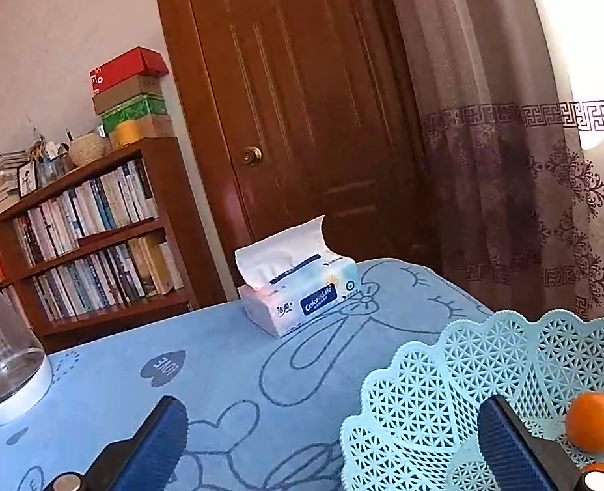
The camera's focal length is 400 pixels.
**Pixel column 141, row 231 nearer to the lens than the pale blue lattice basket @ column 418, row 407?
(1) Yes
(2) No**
(2)

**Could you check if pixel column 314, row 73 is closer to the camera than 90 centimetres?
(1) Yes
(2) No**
(2)

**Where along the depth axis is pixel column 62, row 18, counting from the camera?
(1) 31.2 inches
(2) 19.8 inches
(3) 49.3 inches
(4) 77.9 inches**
(3)

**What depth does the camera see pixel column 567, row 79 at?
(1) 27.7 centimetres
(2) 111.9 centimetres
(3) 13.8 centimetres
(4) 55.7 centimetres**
(4)

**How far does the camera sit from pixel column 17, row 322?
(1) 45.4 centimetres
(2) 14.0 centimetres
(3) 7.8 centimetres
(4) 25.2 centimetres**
(1)

